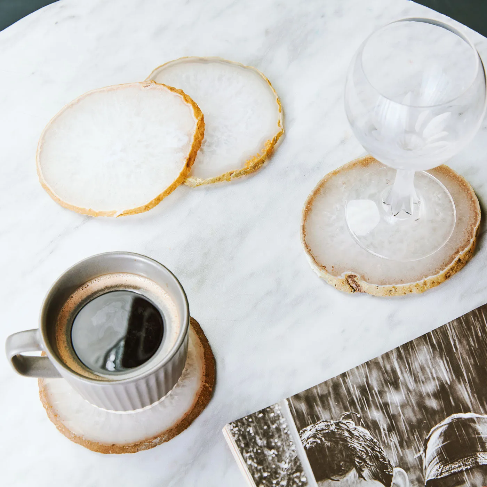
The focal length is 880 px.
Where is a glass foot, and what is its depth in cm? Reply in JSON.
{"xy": [402, 224], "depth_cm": 55.8}
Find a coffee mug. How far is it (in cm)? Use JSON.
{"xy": [94, 311], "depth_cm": 48.4}
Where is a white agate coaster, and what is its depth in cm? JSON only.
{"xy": [371, 266], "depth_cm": 54.5}
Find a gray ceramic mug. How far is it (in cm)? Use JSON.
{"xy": [104, 389], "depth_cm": 45.6}
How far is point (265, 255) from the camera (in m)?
0.56
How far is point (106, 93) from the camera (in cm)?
59.2
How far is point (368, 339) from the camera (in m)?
0.54
